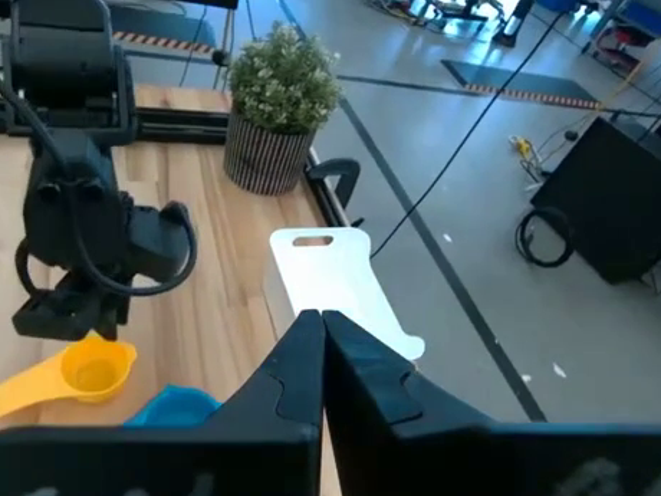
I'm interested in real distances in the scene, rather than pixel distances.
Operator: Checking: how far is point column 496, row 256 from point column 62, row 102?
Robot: Approx. 2.24 m
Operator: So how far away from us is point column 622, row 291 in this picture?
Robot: Approx. 2.43 m
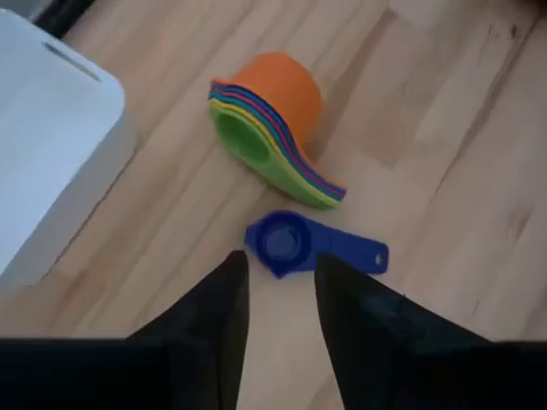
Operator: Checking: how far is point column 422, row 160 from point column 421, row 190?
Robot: Approx. 0.03 m
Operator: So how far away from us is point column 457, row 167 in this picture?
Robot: Approx. 0.37 m
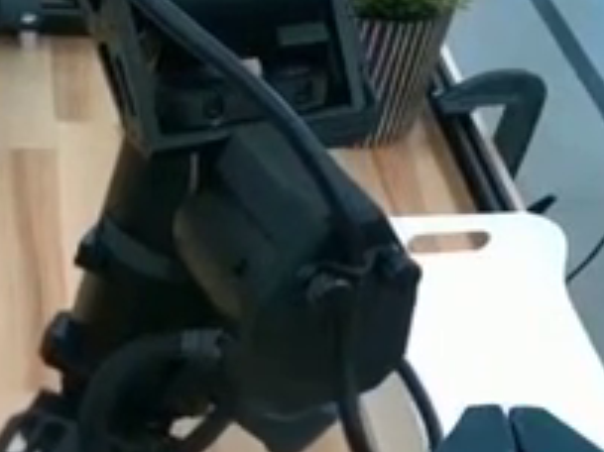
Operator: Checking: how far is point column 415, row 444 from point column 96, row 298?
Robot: Approx. 0.24 m
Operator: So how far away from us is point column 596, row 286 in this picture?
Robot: Approx. 1.95 m
